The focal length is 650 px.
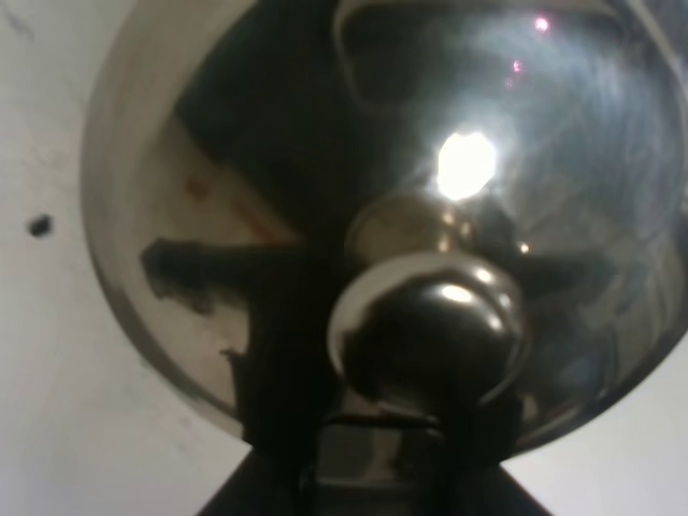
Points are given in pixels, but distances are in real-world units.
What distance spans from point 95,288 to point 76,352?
2.5 centimetres

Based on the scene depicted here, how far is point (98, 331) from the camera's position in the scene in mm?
240

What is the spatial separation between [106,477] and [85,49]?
0.509 feet

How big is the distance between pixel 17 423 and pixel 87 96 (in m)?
0.12

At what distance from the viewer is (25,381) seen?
0.793ft

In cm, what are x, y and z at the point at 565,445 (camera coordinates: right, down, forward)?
(8.1, 6.8, 24.7)

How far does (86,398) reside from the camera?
0.796ft

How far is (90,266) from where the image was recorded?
237mm

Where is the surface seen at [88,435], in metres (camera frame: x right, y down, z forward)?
(-0.097, 0.064, 0.244)

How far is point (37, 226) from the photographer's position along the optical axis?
23.6cm

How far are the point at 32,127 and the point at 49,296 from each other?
0.197ft

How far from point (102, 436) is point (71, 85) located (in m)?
0.13

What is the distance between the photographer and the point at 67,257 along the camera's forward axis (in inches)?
9.32

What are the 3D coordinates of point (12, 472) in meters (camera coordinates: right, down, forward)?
(-0.126, 0.078, 0.246)

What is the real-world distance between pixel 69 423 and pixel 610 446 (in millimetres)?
201

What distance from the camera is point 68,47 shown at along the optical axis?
0.23 m

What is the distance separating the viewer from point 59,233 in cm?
23.6

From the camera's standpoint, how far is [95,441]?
24.4 cm
